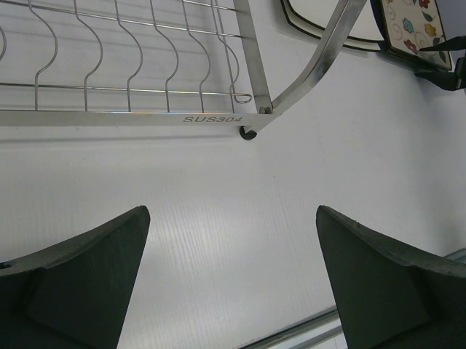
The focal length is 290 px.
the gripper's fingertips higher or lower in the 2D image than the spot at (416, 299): higher
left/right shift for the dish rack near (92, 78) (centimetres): left: 15.5
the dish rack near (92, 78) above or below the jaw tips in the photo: above
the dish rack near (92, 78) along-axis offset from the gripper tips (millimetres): 202
